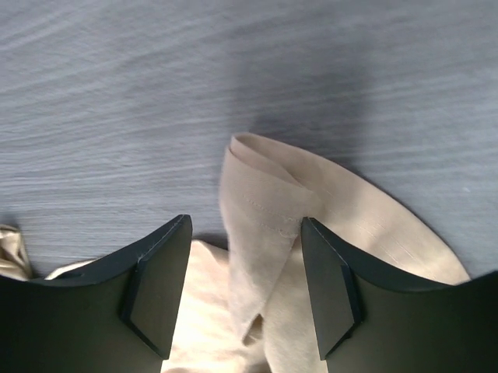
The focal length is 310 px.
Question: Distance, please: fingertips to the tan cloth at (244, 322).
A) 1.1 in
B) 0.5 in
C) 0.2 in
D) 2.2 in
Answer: D) 2.2 in

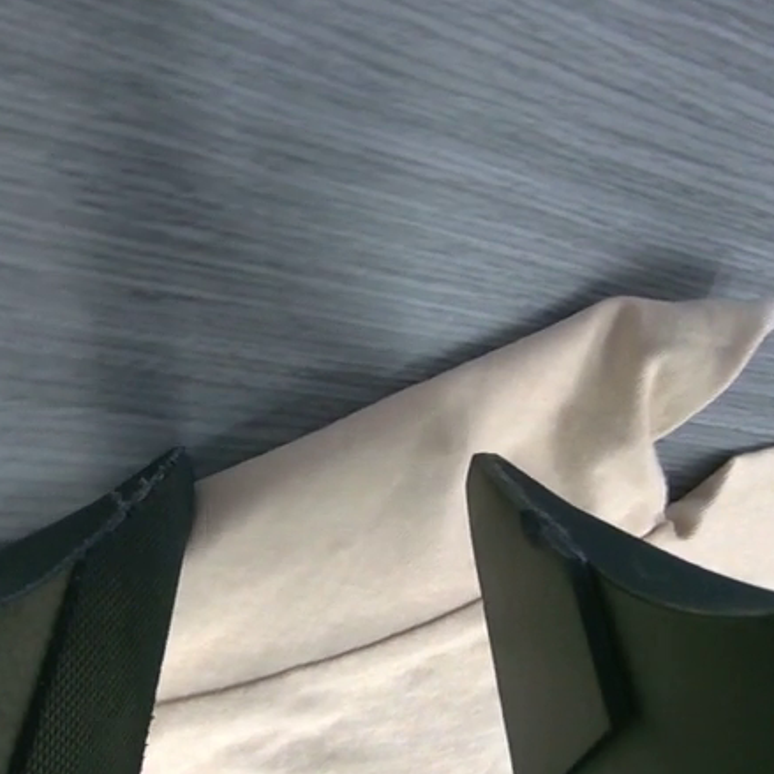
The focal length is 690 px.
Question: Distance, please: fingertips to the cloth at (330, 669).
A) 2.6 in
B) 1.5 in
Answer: A) 2.6 in

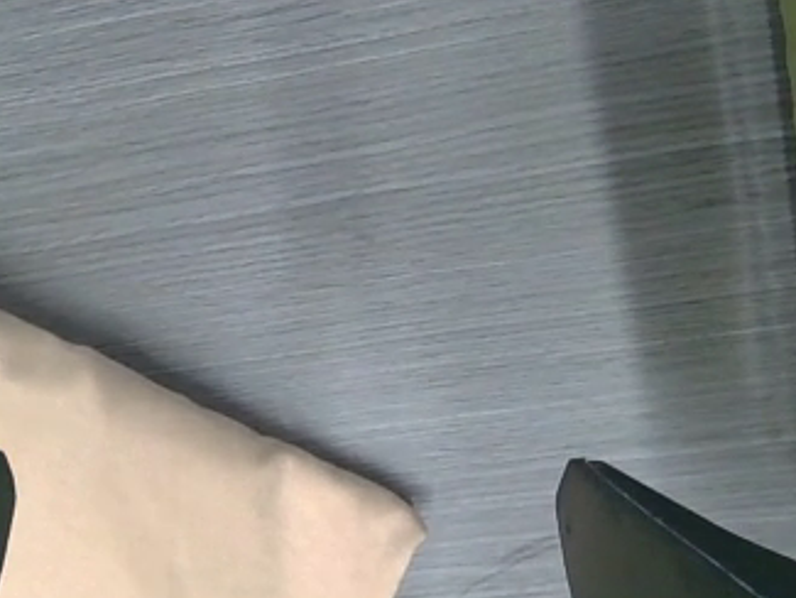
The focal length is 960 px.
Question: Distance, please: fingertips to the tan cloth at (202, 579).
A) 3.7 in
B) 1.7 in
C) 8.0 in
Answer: C) 8.0 in

